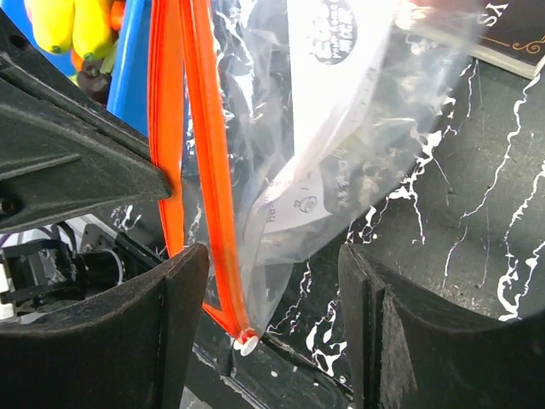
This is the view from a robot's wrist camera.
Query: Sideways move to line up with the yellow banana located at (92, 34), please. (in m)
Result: 0.181 m to the left.
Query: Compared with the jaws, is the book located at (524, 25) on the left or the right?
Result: Right.
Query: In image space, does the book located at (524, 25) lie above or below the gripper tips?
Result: Above.
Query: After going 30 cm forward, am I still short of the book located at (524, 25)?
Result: No.
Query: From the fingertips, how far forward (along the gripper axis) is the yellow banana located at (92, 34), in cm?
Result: 27.7 cm.
